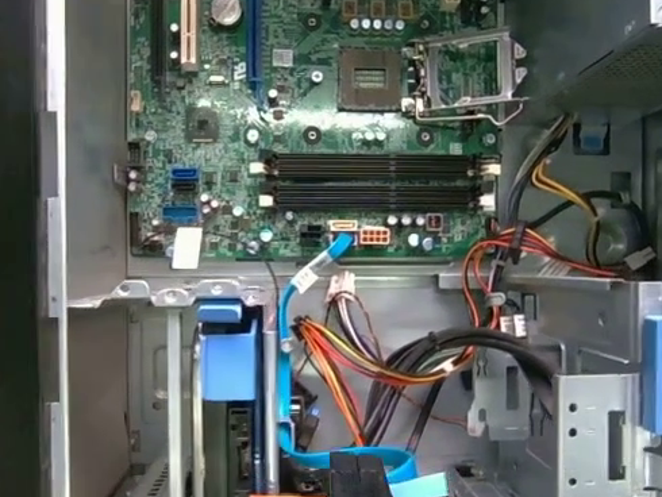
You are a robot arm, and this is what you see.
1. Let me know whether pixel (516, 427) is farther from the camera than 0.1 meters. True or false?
true
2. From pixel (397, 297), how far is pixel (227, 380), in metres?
about 0.180 meters
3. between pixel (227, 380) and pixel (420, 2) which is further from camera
pixel (420, 2)
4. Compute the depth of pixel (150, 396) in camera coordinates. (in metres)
about 0.354 meters
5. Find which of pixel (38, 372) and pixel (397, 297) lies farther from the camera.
pixel (397, 297)
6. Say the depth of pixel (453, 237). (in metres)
about 0.358 meters
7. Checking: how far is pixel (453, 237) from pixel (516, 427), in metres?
about 0.125 meters
